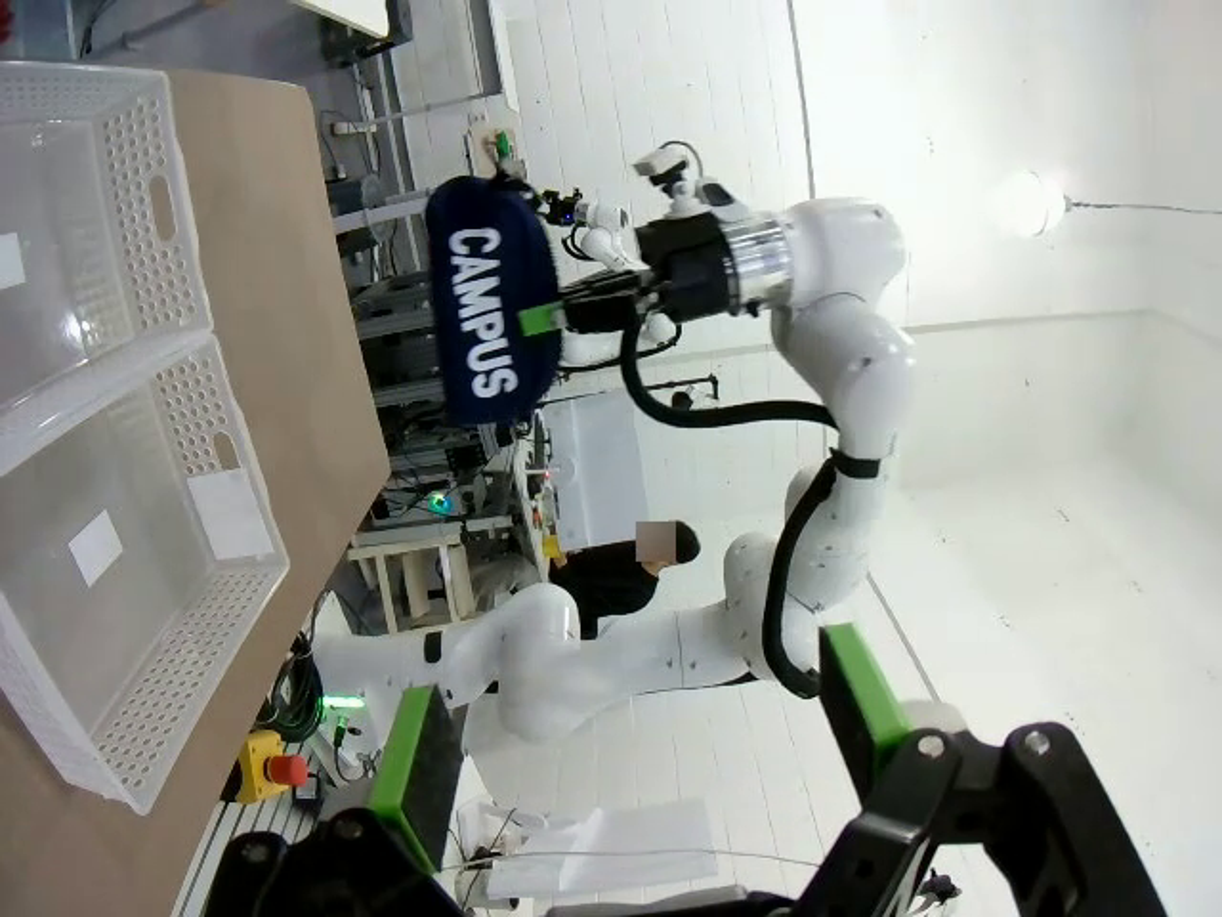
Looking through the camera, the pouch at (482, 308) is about 54.8 centimeters away.
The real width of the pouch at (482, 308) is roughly 10.4 centimeters.
